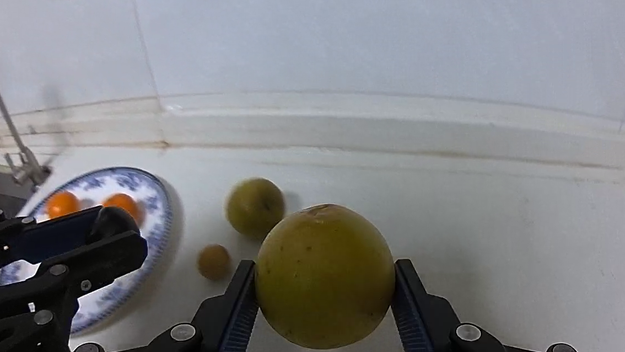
Viewed in portrait after a clockwise quarter-turn, does the loose small brown fruit @ (x=213, y=261) lie toward the top or bottom?
=> top
With the origin at the large yellow fruit @ (x=325, y=276) and x increasing to the right in the image, is the loose small brown fruit @ (x=213, y=261)'s x coordinate negative or positive?
=> negative
Is the claim 'the large yellow fruit @ (x=325, y=276) is nearer the camera than the loose small brown fruit @ (x=213, y=261)' true?
=> yes
